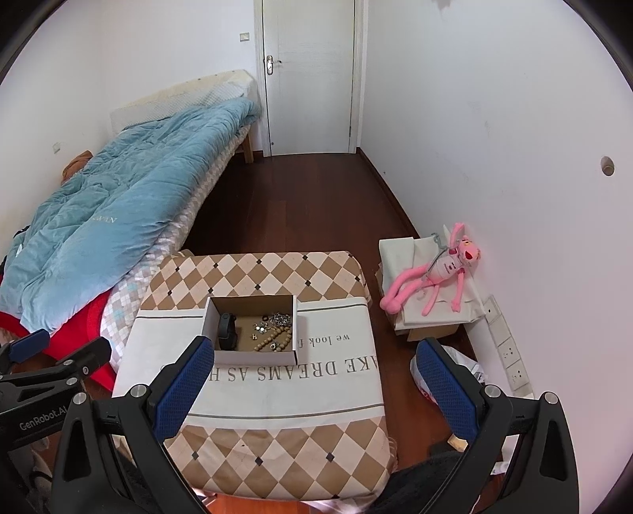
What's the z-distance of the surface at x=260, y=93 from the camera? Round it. Estimated at 174 centimeters.
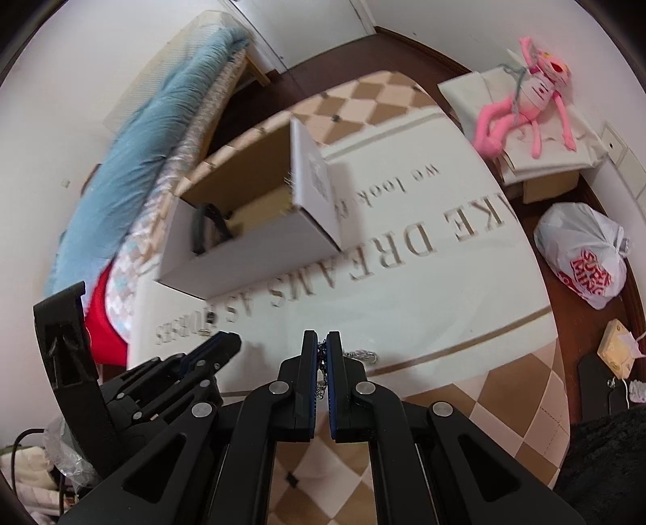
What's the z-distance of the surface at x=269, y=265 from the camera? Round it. Estimated at 21 centimeters.
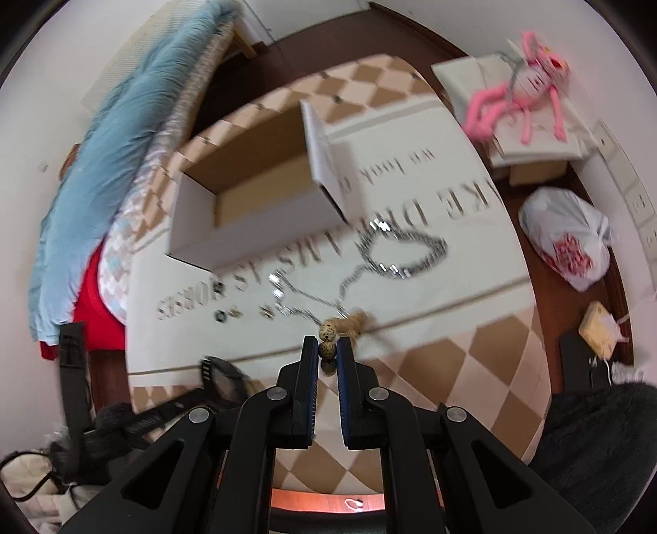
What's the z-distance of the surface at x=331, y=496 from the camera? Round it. Estimated at 18 centimeters.
